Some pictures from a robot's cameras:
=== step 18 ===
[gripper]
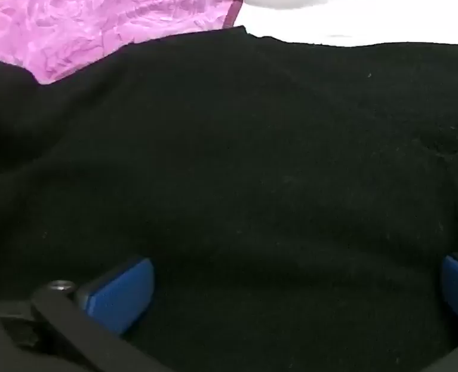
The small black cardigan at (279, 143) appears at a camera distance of 0.200 metres.
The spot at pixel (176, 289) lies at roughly 0.153 metres from the camera.
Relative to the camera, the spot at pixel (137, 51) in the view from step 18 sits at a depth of 0.288 metres.
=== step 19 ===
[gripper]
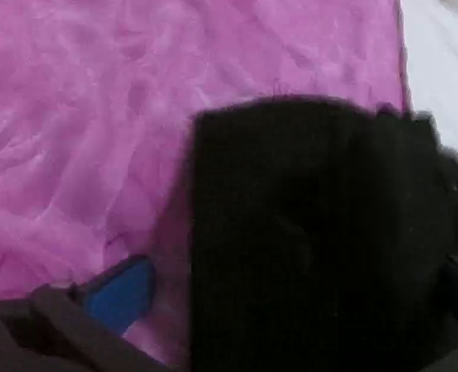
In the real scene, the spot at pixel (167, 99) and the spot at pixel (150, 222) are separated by 0.055 metres, point to point.
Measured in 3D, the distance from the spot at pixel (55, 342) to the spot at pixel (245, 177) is 0.097 metres.
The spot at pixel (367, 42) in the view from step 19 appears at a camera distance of 0.289 metres.
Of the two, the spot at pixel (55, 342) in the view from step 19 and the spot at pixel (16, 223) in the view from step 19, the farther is the spot at pixel (16, 223) in the view from step 19.
